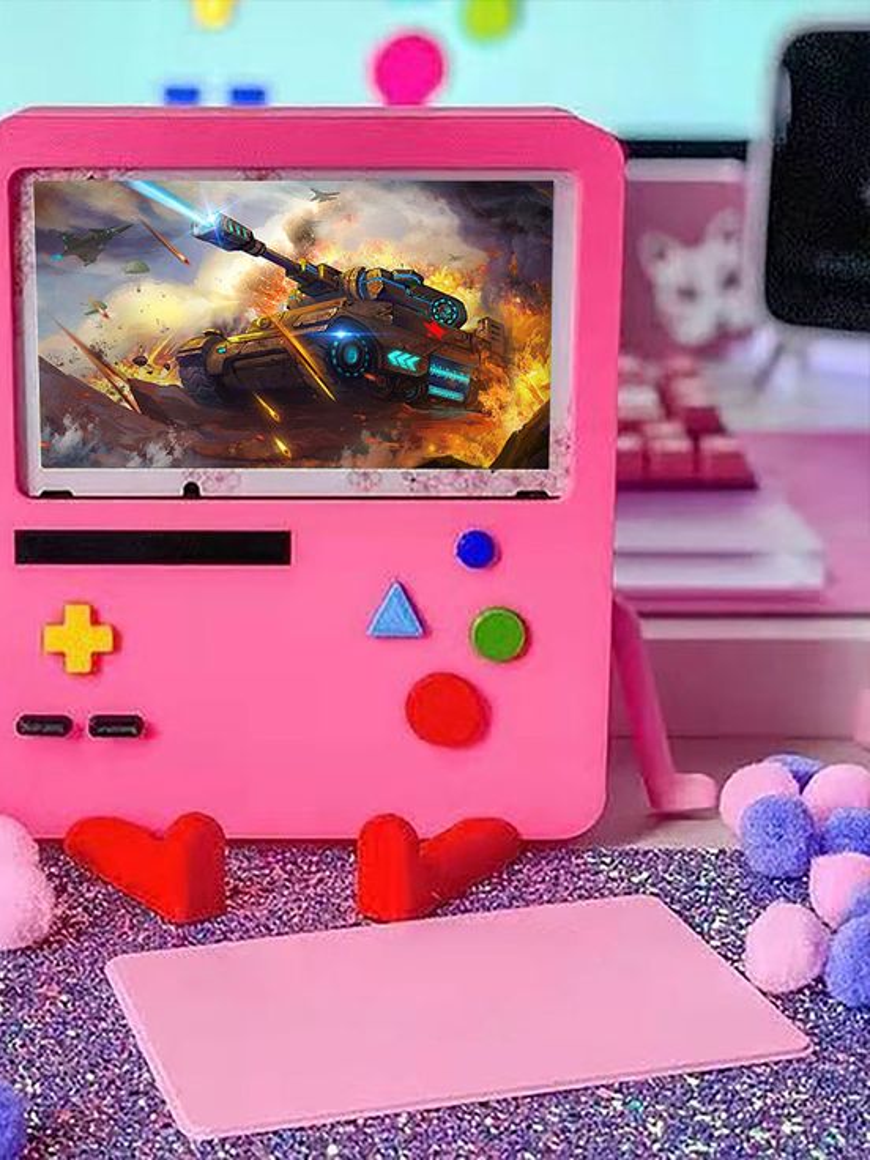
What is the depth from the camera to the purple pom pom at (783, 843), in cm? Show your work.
Edge pixels: (779, 795), (780, 881)
Real size parallel to the image plane: about 3.2 cm
Size in pixels = sqrt((780 - 779)^2 + (881 - 795)^2) = 86 px
Focal length: about 1870 px
Distance = focal length * real size / size in pixels = 1870 * 3.2 / 86 = 69.6 cm
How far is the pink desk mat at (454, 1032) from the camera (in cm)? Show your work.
Edge pixels: (139, 1050), (743, 975)
Real size parallel to the image plane: about 19.3 cm
Size in pixels = sqrt((743 - 139)^2 + (1050 - 975)^2) = 609 px
Distance = focal length * real size / size in pixels = 1870 * 19.3 / 609 = 59.3 cm
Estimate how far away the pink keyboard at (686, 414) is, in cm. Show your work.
Edge pixels: (616, 472), (754, 473)
Real size parallel to the image plane: about 6.2 cm
Size in pixels = sqrt((754 - 616)^2 + (473 - 472)^2) = 138 px
Distance = focal length * real size / size in pixels = 1870 * 6.2 / 138 = 84.0 cm
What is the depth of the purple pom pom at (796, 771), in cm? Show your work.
Edge pixels: (770, 757), (804, 789)
Real size parallel to the image plane: about 2.0 cm
Size in pixels = sqrt((804 - 770)^2 + (789 - 757)^2) = 47 px
Distance = focal length * real size / size in pixels = 1870 * 2.0 / 47 = 79.6 cm
